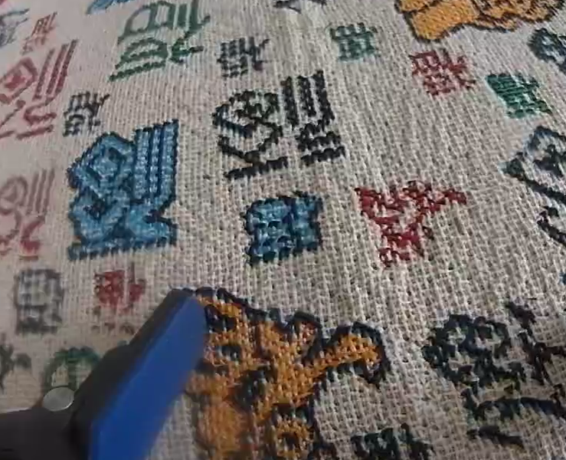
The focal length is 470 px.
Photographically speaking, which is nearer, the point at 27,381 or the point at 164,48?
the point at 27,381

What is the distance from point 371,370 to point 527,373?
0.038 m

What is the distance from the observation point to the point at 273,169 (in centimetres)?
14.4

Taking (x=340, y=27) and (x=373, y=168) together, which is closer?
(x=373, y=168)

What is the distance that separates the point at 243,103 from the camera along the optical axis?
161mm

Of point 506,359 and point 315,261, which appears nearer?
point 506,359

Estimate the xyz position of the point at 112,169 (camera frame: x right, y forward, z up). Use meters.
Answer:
(-0.060, 0.157, 0.019)

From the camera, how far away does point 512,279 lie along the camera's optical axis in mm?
111

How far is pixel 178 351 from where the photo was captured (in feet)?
0.343

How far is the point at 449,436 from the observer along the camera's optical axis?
97mm

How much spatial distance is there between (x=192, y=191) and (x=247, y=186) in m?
0.018

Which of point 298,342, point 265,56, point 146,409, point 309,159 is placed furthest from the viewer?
point 265,56

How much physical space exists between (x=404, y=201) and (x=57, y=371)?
114 millimetres

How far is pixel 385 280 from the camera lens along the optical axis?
0.119 metres

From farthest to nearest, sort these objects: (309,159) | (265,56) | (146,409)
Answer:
1. (265,56)
2. (309,159)
3. (146,409)

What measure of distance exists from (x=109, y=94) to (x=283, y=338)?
0.122 meters

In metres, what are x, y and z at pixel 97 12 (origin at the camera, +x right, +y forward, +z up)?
(-0.103, 0.217, 0.107)

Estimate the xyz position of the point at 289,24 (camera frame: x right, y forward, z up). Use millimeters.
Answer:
(0, 176, 80)

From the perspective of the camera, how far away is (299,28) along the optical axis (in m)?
0.175

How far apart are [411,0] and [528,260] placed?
121 millimetres

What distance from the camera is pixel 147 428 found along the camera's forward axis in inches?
3.47

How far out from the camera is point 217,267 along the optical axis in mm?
131

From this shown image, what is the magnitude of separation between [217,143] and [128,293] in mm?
56
